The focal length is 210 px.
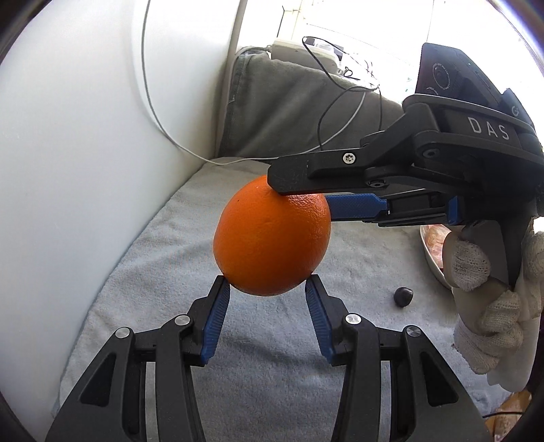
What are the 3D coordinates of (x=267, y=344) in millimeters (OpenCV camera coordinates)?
(0, 95, 149)

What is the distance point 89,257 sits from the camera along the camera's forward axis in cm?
13.2

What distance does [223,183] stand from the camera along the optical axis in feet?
0.991

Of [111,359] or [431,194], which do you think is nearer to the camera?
[111,359]

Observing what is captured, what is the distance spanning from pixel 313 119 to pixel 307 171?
0.285 meters

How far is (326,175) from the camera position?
0.081 metres

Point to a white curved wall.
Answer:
[68,153]

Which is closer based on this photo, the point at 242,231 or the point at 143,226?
the point at 242,231

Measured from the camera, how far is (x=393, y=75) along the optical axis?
52.0 centimetres

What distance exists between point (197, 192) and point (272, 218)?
8.38 inches

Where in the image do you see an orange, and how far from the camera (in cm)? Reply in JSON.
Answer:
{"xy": [272, 235], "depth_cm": 9.1}

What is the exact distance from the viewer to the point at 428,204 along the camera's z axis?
0.363 ft

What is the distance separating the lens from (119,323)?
129 millimetres

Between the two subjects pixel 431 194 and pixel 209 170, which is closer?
pixel 431 194

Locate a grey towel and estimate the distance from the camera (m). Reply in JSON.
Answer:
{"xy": [163, 258], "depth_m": 0.187}

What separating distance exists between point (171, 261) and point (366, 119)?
354mm

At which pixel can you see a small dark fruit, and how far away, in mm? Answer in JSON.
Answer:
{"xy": [403, 296], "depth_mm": 195}

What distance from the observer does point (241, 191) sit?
0.349 feet

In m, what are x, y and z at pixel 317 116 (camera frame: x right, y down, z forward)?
(0.084, -0.184, 0.310)

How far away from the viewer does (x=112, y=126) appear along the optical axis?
121 millimetres

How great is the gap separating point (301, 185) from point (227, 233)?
4.2 cm

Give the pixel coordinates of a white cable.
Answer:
(153,112)
